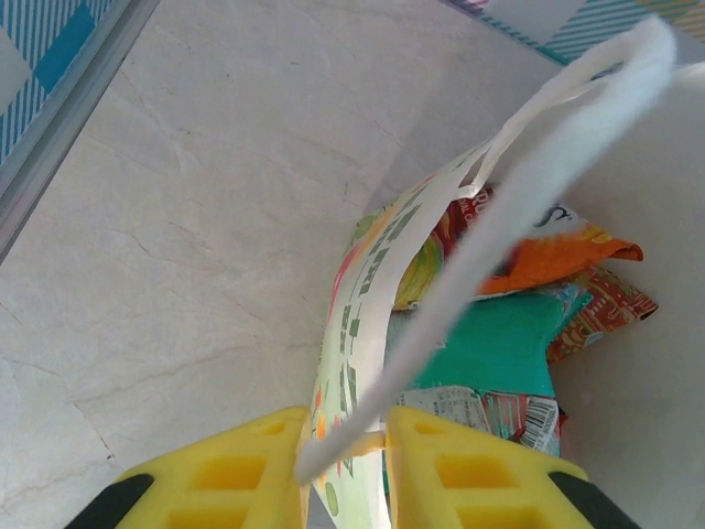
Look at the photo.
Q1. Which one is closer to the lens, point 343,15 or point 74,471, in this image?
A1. Point 74,471.

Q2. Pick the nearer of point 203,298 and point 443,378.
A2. Point 443,378.

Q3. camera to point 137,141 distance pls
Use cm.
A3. 36.3 cm.

